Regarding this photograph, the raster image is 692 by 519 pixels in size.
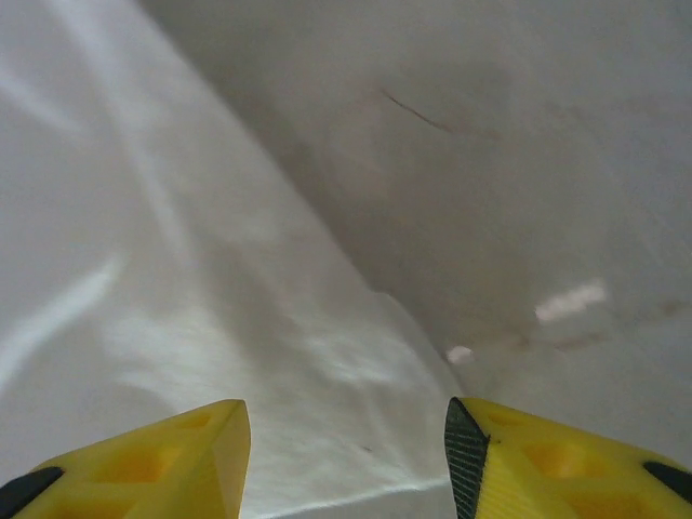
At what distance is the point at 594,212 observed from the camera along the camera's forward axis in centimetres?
9.4

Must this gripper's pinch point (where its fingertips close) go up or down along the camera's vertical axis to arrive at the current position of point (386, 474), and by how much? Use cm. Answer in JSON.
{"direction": "down", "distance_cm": 3.0}

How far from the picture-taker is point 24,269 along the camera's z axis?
0.13m

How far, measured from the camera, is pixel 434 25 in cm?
8.9

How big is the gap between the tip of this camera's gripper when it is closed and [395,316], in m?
0.03

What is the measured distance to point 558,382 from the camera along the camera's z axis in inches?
4.25

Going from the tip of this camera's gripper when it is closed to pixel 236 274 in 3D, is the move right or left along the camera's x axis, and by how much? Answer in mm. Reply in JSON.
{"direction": "left", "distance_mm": 30}

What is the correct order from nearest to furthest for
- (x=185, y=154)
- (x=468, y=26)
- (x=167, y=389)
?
(x=468, y=26) < (x=185, y=154) < (x=167, y=389)

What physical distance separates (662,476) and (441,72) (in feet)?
0.27

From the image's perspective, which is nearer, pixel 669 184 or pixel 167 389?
pixel 669 184

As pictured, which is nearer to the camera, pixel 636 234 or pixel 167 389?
pixel 636 234

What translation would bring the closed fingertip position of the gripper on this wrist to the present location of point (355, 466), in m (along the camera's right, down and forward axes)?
(0.003, 0.028, 0.037)

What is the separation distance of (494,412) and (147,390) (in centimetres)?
10.9

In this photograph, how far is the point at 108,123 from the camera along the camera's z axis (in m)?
0.11

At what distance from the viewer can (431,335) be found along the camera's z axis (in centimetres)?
11.1

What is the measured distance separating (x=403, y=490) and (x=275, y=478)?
0.137ft

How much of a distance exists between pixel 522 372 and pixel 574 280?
0.090 ft

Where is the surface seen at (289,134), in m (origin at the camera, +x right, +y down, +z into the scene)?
(-0.012, -0.030, 0.102)

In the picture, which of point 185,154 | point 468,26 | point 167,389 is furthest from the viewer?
point 167,389

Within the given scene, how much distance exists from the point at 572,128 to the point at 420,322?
57 mm

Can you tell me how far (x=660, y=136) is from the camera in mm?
87

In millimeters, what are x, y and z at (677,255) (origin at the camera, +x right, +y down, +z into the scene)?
(74, -1, 93)

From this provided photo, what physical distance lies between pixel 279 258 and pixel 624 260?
0.08 meters

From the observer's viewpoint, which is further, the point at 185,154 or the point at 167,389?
the point at 167,389

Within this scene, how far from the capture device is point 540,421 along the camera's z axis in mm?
77

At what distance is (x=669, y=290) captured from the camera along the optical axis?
9.6cm

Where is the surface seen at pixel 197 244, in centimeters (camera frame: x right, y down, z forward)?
(-3.9, -0.4, 11.7)
